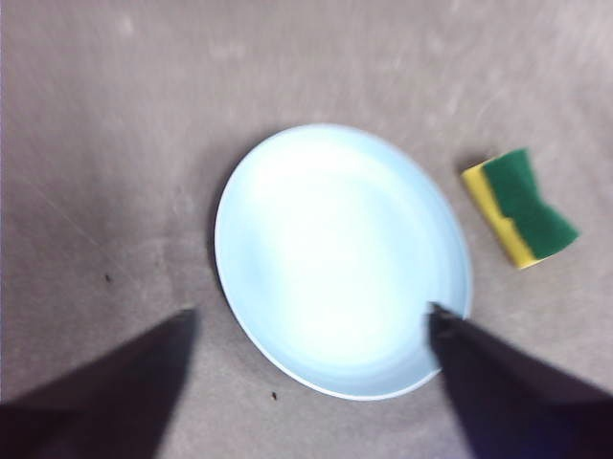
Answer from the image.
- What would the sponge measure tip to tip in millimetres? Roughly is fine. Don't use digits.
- one hundred two millimetres
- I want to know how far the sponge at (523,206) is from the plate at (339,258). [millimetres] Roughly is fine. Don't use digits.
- one hundred ninety-two millimetres
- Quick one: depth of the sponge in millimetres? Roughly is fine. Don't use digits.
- four hundred millimetres
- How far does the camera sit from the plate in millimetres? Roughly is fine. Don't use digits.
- three hundred twenty-eight millimetres
